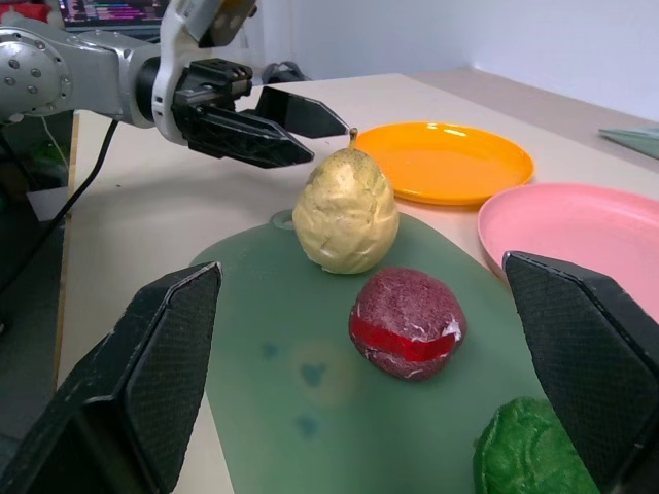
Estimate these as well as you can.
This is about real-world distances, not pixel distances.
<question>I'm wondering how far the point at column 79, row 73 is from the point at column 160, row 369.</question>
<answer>About 28.7 cm</answer>
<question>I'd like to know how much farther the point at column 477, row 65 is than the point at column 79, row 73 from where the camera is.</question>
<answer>About 58.2 cm</answer>
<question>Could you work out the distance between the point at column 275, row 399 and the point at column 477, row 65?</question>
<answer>About 86.7 cm</answer>
